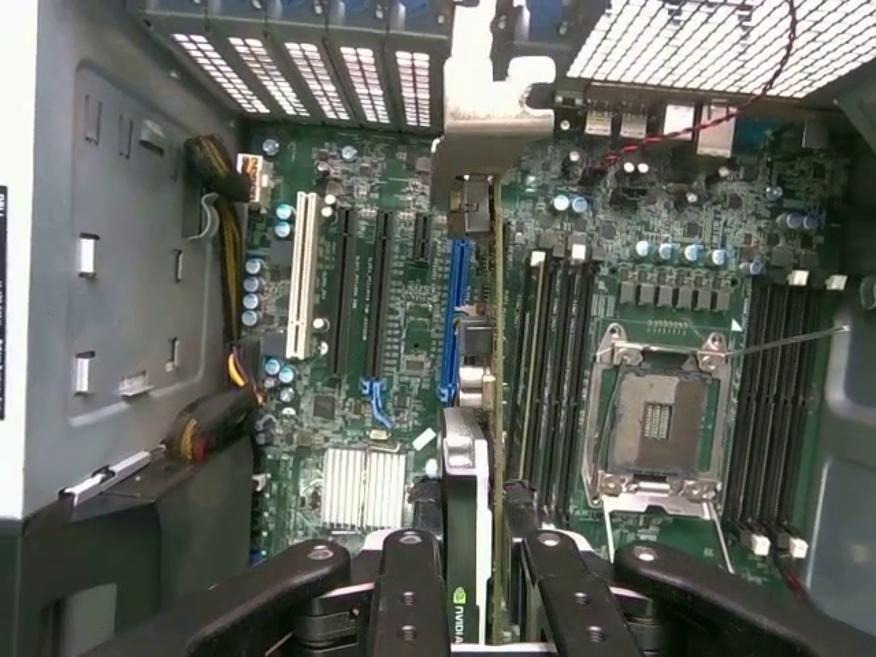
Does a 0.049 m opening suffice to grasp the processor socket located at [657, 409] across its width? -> no
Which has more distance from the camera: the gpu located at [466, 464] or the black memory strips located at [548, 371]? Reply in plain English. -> Of the black memory strips located at [548, 371] and the gpu located at [466, 464], the camera is farther from the black memory strips.
